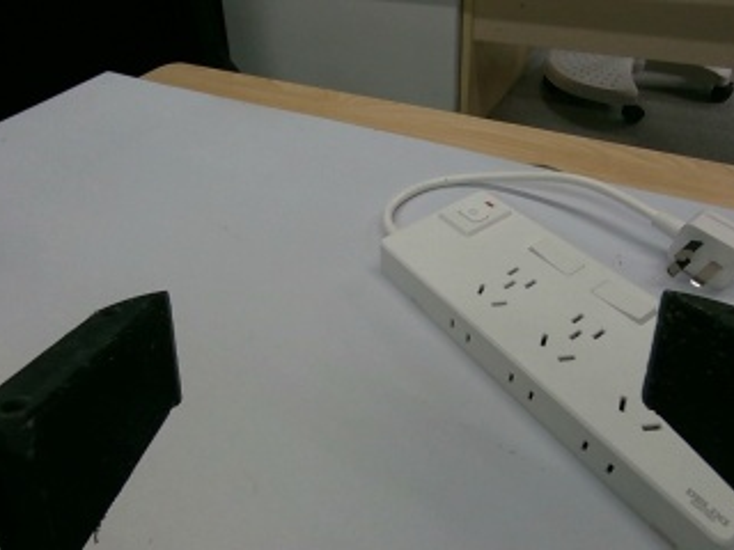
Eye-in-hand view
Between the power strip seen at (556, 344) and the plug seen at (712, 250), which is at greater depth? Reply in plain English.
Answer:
Between the power strip seen at (556, 344) and the plug seen at (712, 250), the object deeper in the scene is the plug.
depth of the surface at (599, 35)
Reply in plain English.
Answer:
Along the camera's viewing axis, the surface at (599, 35) is 128.5 cm out.
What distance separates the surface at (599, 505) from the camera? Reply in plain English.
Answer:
The surface at (599, 505) appears at a camera distance of 20.7 cm.
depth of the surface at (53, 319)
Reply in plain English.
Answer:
Seen from the camera, the surface at (53, 319) lies at a depth of 31.4 cm.
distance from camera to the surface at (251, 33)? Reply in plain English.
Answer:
The estimated depth of the surface at (251, 33) from the camera is 173.4 cm.
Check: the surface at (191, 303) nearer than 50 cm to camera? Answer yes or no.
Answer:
yes
